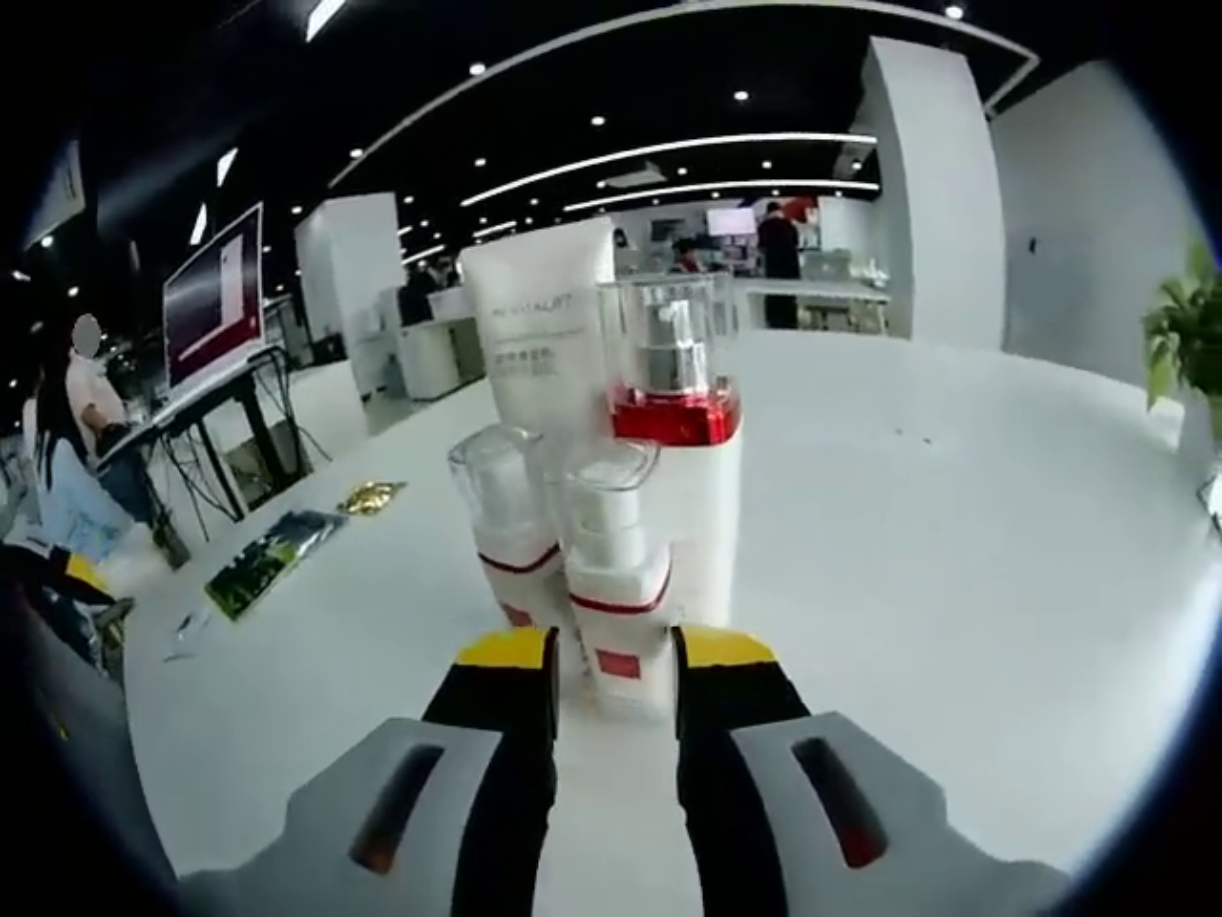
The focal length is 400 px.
Prompt: Under the convention that brightness falls off with distance from the lens in a depth image, which object shows up more brightly, the small bottle seen at (617, 568) or the monitor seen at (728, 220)?
Response: the small bottle

Prompt: In a Cartesian frame with y pointing up over the image, would subtracting the y of the monitor from the y of the small bottle seen at (617, 568) give a negative or positive number?
Response: negative

Prompt: In pixel coordinates where y counts downward from the top row, which of the monitor or the small bottle seen at (617, 568) has the smaller y value?
Response: the monitor

